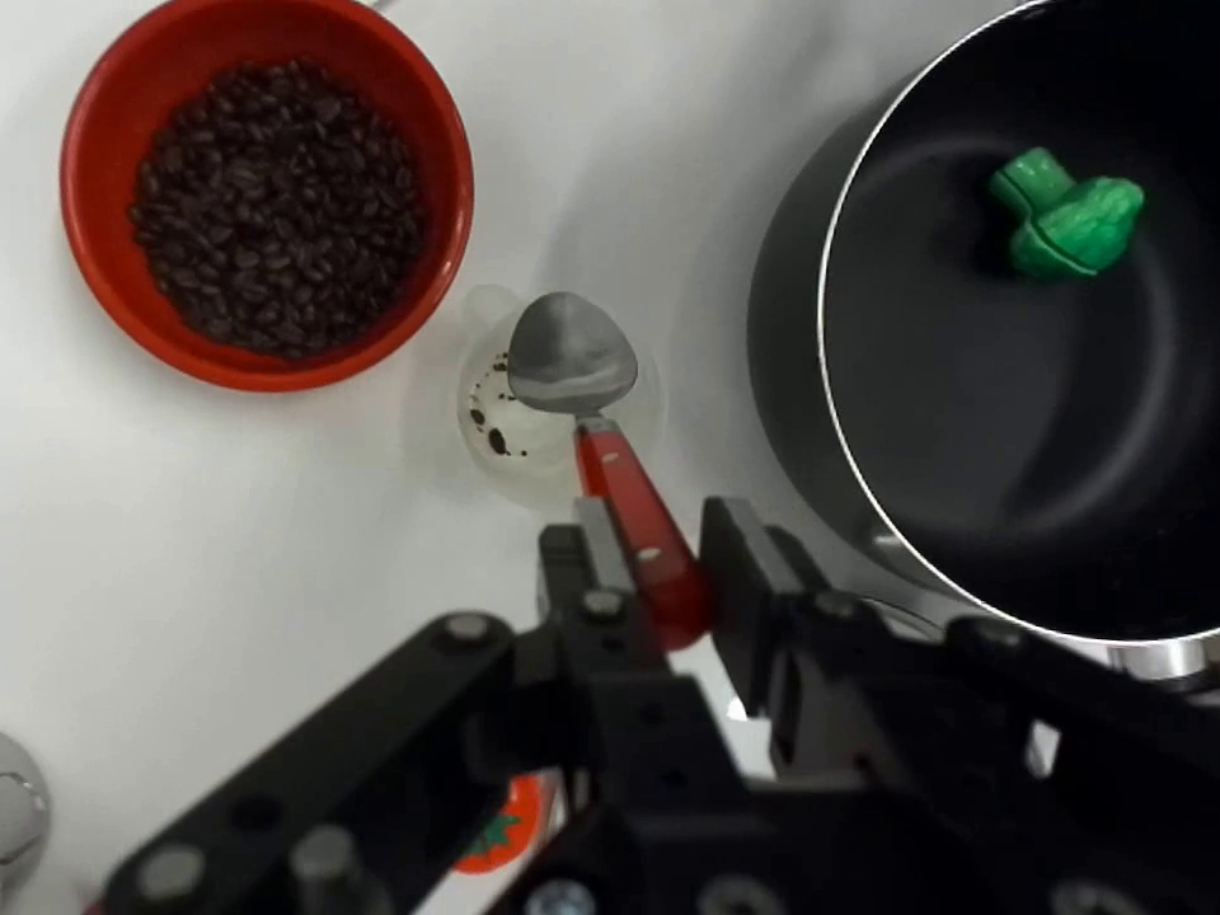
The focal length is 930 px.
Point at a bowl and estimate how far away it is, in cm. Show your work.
Pixel: (201, 36)
Opposite edges: (61, 195), (473, 195)
Apparent size = 473 − 61 = 412 px
Actual size ≈ 15.9 cm
Depth = focal length × actual size ÷ apparent size = 930 × 15.9 ÷ 412 = 35.9 cm
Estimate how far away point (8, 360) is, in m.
0.416
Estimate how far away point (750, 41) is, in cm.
43.5
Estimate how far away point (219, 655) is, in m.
0.430
